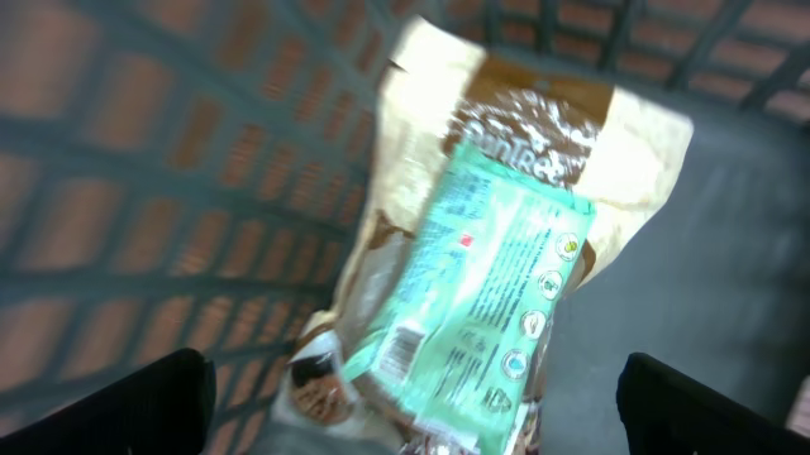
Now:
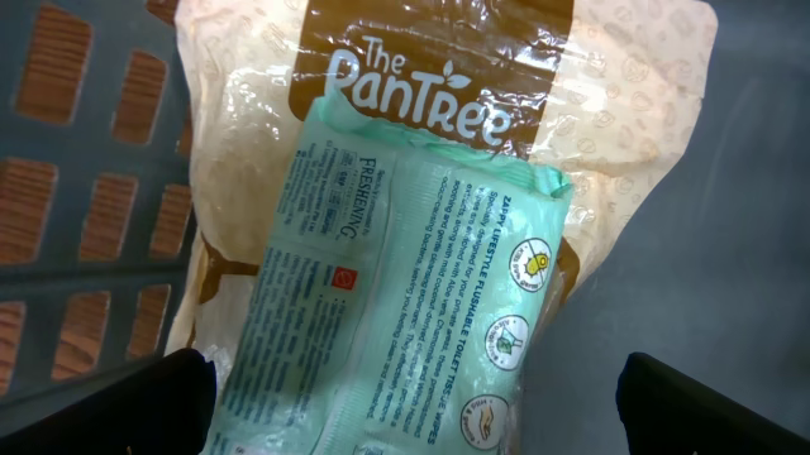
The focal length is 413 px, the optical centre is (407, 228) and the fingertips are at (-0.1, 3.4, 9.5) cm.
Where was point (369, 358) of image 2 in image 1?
[473, 285]
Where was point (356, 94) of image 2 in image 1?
[479, 145]
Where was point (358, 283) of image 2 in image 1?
[473, 244]
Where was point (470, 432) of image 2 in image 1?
[524, 328]
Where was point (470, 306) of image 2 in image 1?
[532, 263]
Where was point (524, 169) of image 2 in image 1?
[569, 197]
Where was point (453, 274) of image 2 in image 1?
[525, 246]
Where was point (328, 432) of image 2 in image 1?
[446, 320]
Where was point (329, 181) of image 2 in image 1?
[463, 189]
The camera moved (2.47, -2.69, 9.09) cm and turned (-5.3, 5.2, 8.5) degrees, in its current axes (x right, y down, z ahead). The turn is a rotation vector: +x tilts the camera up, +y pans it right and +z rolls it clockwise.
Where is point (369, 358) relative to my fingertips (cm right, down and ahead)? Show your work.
In image 1: (473, 285)
Lens distortion: small
Corrected for the turn = (473, 285) rotated by (5.3, -5.2, -8.5) degrees = (439, 239)
Disparity in y = 239 - 358 = -119 px
Pixels from centre = 239 - 228 = 11 px
Depth = (focal length × move down - pixels from centre × move ahead) / disparity = (413 × (-2.69) - 11 × 9.09) / (-119) = (-1110.97 - 99.99) / (-119) = -1210.96 / (-119) = 10.2 cm
Right of the camera = (x - centre x) × depth / focal length = (369 - 407) × 10.2 / 413 = -0.9 cm
Down from the camera = (y - centre y) × depth / focal length = (358 - 228) × 10.2 / 413 = 3.2 cm
From the fingertips = (right, down, depth) - fingertips = (-0.9, 3.2, 10.2) - (-0.1, 3.4, 9.5) = (-0.8, -0.2, 0.7) cm
Would closing now pinch that exact spot? maybe
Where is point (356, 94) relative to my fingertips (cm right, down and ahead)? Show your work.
In image 1: (479, 145)
Lens distortion: small
Corrected for the turn = (479, 145) rotated by (5.3, -5.2, -8.5) degrees = (426, 98)
Disparity in x = 426 - 356 = 70 px
Pixels from centre = 426 - 407 = 19 px
Depth = (focal length × move right - pixels from centre × move ahead) / disparity = (413 × 2.47 - 19 × 9.09) / 70 = (1020.11 - 172.71) / 70 = 847.4 / 70 = 12.1 cm
Right of the camera = (x - centre x) × depth / focal length = (356 - 407) × 12.1 / 413 = -1.5 cm
Down from the camera = (y - centre y) × depth / focal length = (94 - 228) × 12.1 / 413 = -3.9 cm
From the fingertips = (right, down, depth) - fingertips = (-1.5, -3.9, 12.1) - (-0.1, 3.4, 9.5) = (-1.4, -7.3, 2.6) cm
Would closing now pinch that exact spot? no
